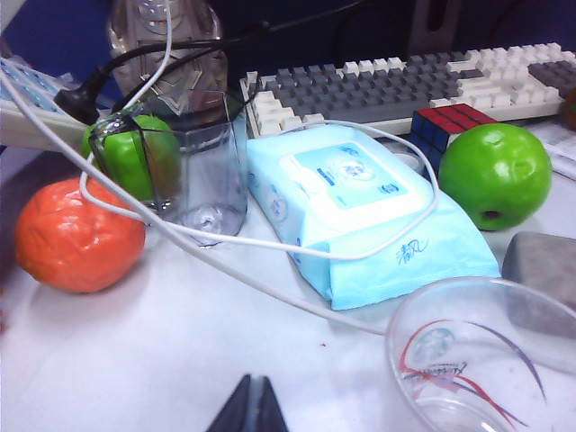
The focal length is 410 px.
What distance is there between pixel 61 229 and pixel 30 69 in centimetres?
24.4

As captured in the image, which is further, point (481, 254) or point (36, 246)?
point (481, 254)

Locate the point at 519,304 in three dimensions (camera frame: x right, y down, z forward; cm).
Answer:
(9.4, 3.7, 17.2)

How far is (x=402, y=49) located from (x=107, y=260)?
465 millimetres

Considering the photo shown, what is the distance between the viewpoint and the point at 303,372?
237mm

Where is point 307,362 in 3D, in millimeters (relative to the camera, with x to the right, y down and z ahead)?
(7, 86, 242)

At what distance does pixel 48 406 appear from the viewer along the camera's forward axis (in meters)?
0.223

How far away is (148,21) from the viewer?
1.289 feet

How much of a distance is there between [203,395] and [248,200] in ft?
0.617

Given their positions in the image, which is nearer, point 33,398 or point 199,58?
point 33,398

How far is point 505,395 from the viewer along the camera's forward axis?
194 millimetres

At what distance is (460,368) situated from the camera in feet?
0.652

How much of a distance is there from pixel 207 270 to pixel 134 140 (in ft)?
0.354

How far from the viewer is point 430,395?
20.2 centimetres

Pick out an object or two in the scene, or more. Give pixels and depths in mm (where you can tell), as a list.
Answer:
- puzzle cube [450,126]: 364 mm
- wipes pack [360,211]: 289 mm
- clear cup [481,361]
- orange ball [79,236]: 252 mm

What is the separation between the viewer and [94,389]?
231mm

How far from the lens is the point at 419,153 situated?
347 millimetres

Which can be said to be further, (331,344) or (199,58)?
(199,58)
